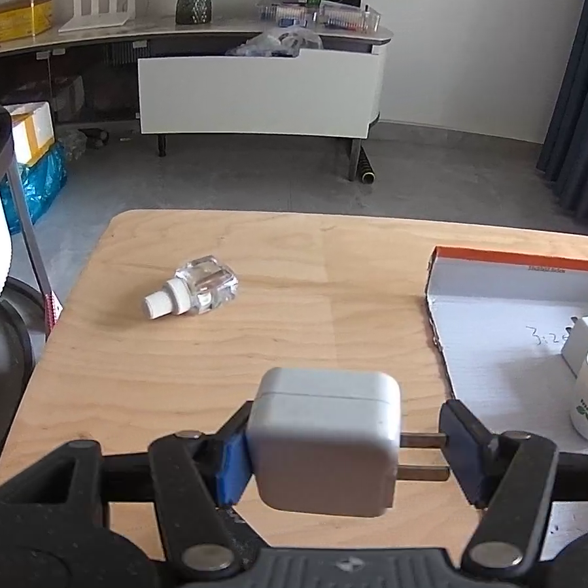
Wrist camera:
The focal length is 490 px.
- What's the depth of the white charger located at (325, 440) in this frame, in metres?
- Close to 0.113 m.
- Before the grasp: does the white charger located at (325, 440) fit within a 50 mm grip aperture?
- Yes
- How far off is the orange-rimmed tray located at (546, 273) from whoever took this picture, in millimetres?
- Roughly 404 mm from the viewpoint.
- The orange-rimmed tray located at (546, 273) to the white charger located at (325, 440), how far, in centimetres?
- 34.5 cm or so.
